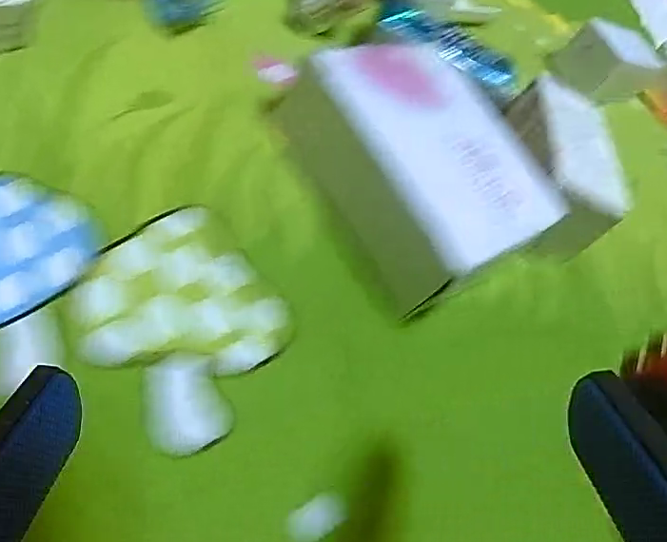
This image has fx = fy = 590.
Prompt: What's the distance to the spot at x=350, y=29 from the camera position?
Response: Estimated at 26.0 cm.

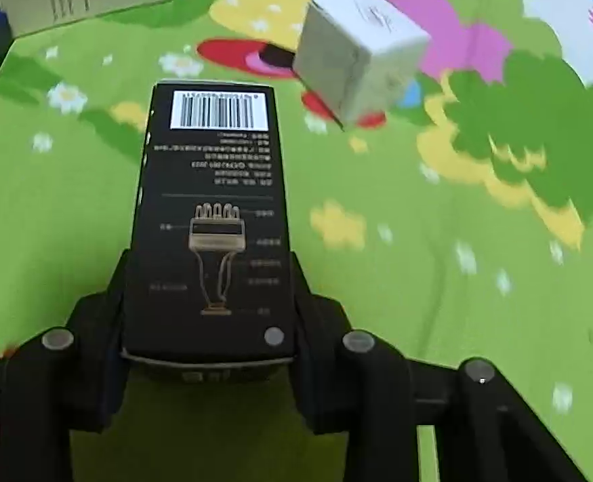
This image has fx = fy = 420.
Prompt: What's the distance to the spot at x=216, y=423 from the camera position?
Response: Estimated at 11.2 cm.

